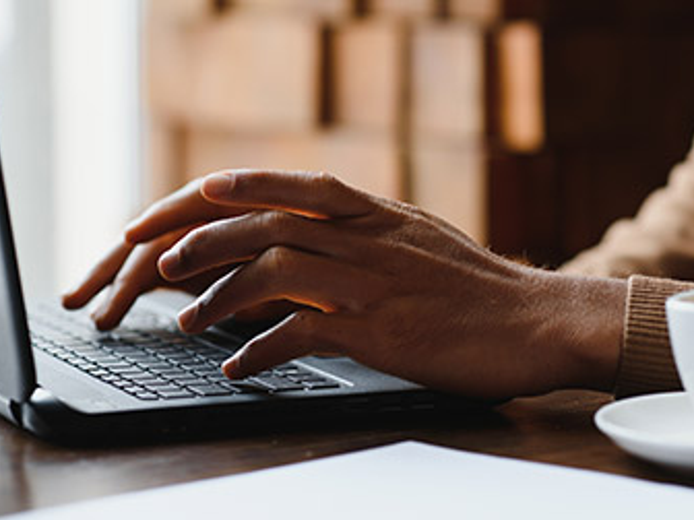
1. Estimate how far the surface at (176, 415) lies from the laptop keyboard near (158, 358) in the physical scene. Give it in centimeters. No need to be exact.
14 cm
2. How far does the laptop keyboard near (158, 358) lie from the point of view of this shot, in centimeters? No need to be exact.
103 cm
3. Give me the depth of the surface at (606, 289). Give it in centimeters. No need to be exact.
98 cm
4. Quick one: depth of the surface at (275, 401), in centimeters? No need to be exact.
92 cm
